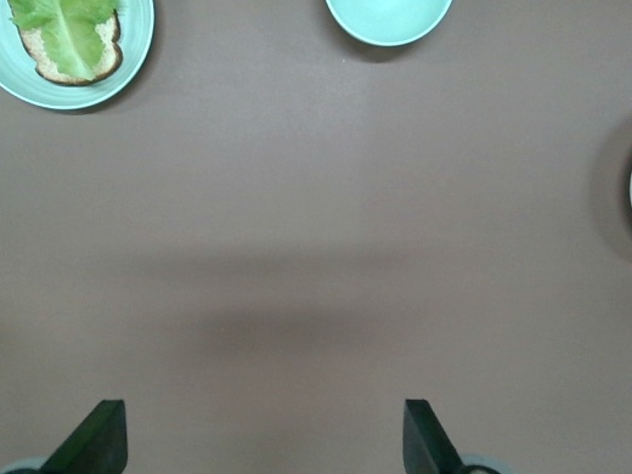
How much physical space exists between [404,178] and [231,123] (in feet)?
0.68

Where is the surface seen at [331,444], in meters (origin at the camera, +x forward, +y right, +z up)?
(0.596, 0.019, -0.261)

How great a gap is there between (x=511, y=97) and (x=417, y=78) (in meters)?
0.11

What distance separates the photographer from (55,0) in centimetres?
46.3

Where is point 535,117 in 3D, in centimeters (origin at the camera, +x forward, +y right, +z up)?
(54.8, 25.1, 13.8)

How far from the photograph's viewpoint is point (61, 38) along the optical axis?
0.47m

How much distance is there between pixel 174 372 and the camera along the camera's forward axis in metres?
0.57

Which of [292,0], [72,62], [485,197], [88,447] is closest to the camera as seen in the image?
[88,447]

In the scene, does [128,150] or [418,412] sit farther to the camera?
[128,150]

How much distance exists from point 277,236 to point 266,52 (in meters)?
0.20

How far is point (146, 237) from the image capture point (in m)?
0.54

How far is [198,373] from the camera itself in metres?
0.57

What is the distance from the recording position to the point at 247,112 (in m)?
0.52

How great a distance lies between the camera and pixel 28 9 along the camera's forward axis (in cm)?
46.7

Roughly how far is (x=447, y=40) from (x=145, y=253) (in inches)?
16.54

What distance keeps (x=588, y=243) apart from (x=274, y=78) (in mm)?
421

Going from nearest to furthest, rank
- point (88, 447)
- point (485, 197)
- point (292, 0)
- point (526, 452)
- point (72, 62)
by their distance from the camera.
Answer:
point (88, 447) → point (72, 62) → point (292, 0) → point (485, 197) → point (526, 452)

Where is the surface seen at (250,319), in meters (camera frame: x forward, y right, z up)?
(0.562, -0.078, -0.098)

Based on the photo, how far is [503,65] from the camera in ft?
1.76

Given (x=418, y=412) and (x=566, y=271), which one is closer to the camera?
(x=418, y=412)

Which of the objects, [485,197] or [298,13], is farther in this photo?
[485,197]

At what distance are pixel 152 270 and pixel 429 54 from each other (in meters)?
0.40

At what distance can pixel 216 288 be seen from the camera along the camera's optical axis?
0.55 metres
